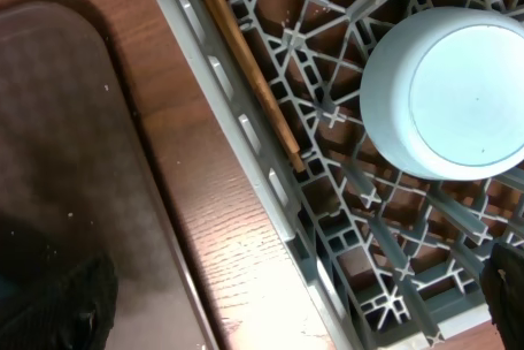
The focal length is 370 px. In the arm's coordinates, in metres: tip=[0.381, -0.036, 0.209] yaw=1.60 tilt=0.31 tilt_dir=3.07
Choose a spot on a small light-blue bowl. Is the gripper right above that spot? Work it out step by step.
Small light-blue bowl: at (456, 94)
Going straight down, the gripper lands at: (288, 157)
Gap right in the image ≈ 0.095 m
Gap up in the image ≈ 0.047 m
Image right, in the arm's axes = (cos(yaw), sin(yaw)) = (cos(1.60), sin(1.60)) = (-0.029, 1.000)
Image up, in the arm's axes = (-sin(yaw), cos(yaw)) = (-1.000, -0.029)
Move = gap right * image right + gap up * image up = 0.095 * (-0.029, 1.000) + 0.047 * (-1.000, -0.029) = (-0.050, 0.094) m
Target = tip + move = (0.381, -0.036) + (-0.050, 0.094) = (0.331, 0.058) m
Distance to move = sqrt((-0.050)^2 + 0.094^2) = 0.106 m
Lined up (within 0.02 m)? 0.106 >= 0.02, so no
